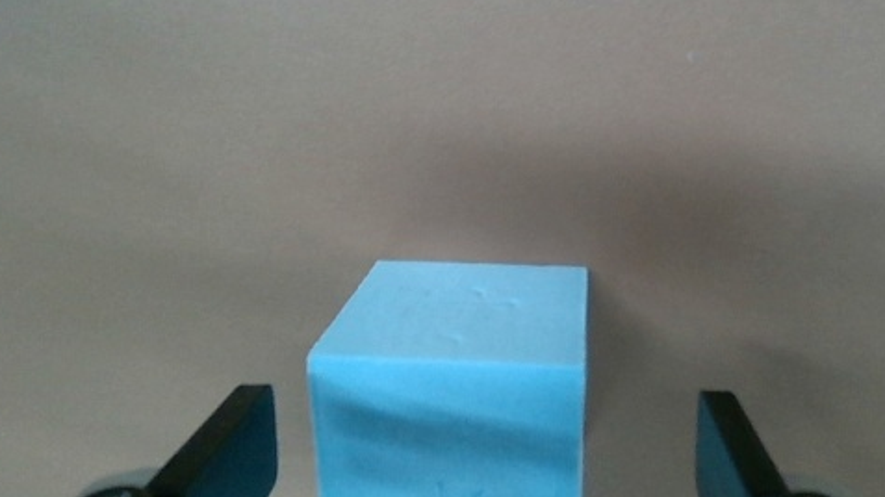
fingertips → the blue block ... 0.9 inches.
